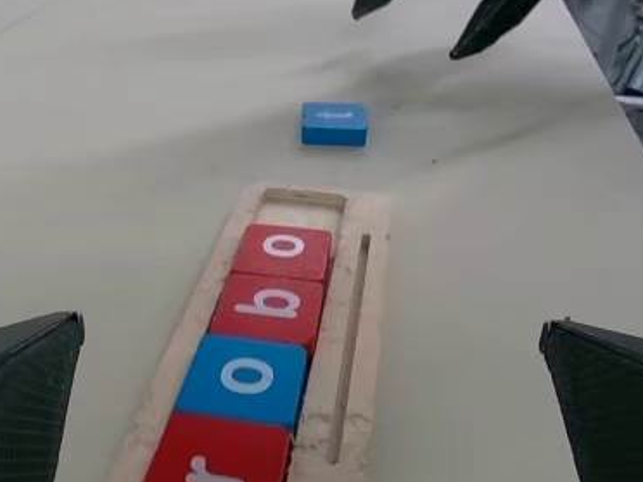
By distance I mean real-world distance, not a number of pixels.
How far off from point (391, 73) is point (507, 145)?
100 millimetres

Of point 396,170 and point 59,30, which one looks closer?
point 396,170

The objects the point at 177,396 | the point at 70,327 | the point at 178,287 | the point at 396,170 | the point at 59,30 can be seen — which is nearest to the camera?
the point at 70,327

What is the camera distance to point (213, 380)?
168mm

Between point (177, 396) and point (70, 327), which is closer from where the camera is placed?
point (70, 327)

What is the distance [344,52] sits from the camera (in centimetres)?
43.1

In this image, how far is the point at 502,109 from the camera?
0.367 metres

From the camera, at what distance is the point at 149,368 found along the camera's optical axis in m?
0.187

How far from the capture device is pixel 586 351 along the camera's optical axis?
91 mm

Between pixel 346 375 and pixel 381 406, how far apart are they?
0.012 metres

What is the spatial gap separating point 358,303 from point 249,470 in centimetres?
7.9

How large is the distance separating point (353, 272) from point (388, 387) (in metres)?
0.048

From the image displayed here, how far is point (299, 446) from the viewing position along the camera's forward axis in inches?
6.17

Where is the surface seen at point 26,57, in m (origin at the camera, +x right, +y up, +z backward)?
(-0.179, 0.112, -0.410)

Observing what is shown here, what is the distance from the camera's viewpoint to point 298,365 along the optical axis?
6.86 inches

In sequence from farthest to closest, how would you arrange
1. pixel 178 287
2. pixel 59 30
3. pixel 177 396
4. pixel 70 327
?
pixel 59 30
pixel 178 287
pixel 177 396
pixel 70 327

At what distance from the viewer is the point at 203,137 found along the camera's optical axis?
32.5cm

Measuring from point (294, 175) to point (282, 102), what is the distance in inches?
3.26

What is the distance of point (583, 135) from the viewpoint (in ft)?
1.135

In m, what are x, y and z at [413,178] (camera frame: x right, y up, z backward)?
(0.039, 0.026, -0.299)

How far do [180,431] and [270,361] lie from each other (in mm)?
32

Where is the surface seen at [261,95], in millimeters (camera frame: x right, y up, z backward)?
(-33, 77, -371)
